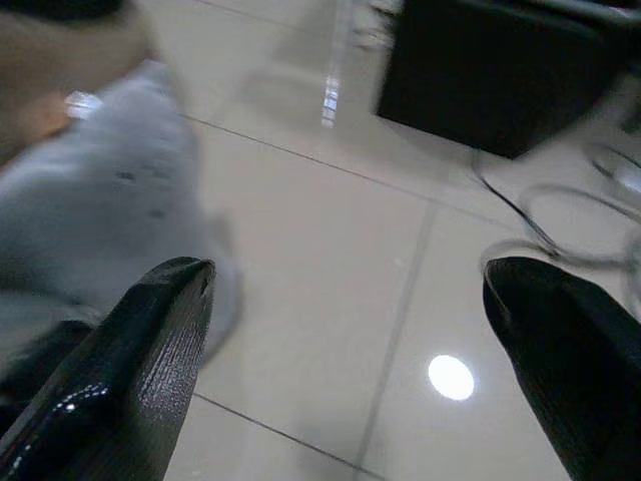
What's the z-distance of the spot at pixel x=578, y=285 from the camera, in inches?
2.9 in, roughly.
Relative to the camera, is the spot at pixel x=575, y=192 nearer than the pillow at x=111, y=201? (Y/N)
N.
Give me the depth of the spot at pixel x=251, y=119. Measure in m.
Depth: 0.954 m.
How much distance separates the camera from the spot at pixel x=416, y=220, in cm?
Somewhere near 81.6 cm.
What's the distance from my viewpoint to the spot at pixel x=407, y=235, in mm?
About 794 mm.
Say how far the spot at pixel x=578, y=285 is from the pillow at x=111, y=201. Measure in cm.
The distance is about 38.1 cm.
